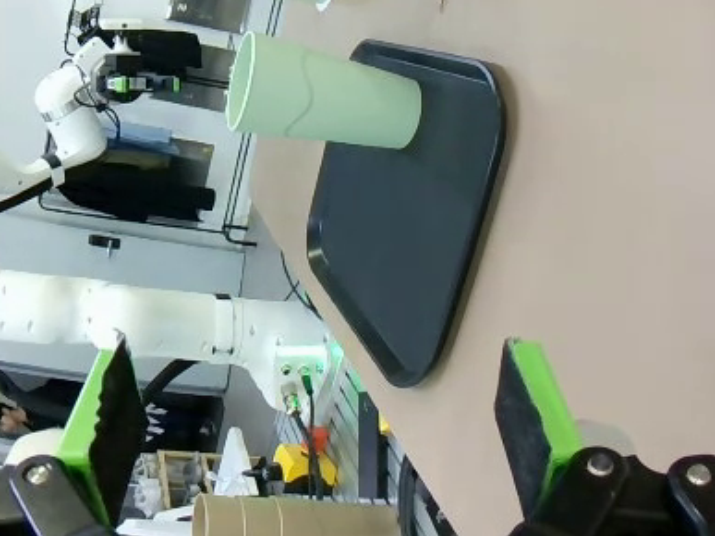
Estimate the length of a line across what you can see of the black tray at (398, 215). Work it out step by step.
Physical span ~ 26.5 cm
Opposite edges: (362, 343), (440, 54)
Span in pixels = sqrt((440 - 362)**2 + (343 - 54)**2) = 299 px
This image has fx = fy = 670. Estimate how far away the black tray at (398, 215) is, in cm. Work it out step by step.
Distance = focal length * physical span / span in pixels = 670 * 26.5 / 299 = 59.4 cm
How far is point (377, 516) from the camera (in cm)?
76.7
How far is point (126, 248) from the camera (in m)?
4.307
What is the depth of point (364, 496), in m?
0.832
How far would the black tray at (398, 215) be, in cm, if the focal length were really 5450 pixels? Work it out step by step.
Distance = focal length * physical span / span in pixels = 5450 * 26.5 / 299 = 483.0 cm
